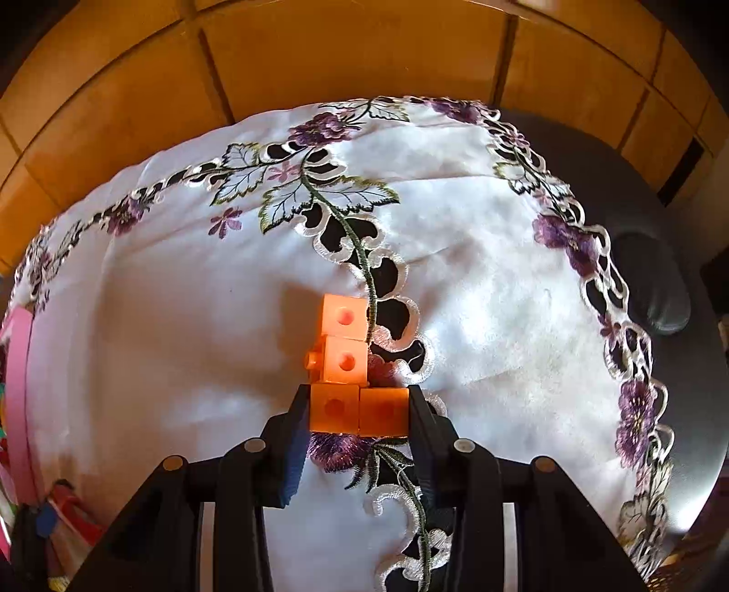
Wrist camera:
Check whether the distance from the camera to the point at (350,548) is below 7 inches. Yep
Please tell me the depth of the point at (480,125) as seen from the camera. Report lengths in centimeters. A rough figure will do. I'd estimate 22 centimeters.
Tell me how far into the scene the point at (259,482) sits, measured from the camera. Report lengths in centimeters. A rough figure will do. 7 centimeters, roughly.
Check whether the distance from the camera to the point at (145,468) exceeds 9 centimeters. Yep
